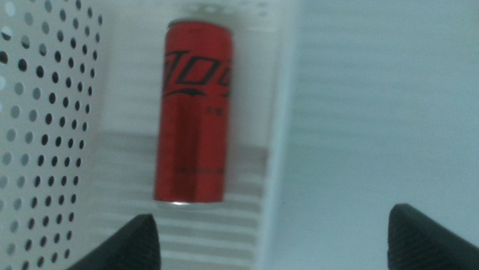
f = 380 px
The red soda can at (194,116) - right of the hand or not? Format: JSON
Answer:
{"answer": false}
how far in front of the tool tip is the red soda can at (194,116), along the approach
Give it in meters. Format: JSON
Answer:
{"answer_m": 0.170}
